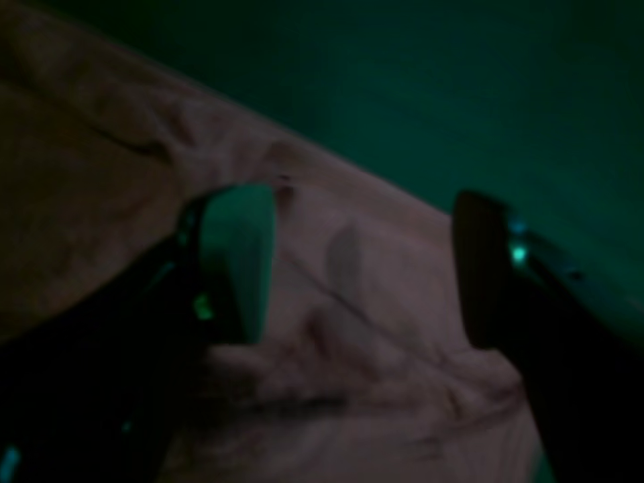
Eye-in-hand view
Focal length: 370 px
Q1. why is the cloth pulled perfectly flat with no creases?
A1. It isn't, it's creased.

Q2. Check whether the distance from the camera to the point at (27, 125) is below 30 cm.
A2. yep

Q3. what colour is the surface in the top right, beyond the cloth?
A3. It's dark green, leaning teal.

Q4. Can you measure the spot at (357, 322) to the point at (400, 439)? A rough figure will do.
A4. roughly 8 cm

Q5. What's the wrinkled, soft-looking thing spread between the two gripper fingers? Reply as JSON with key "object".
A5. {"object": "piece of fabric"}

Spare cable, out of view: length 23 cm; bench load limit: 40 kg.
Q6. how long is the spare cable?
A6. The spare cable is 23 cm long.

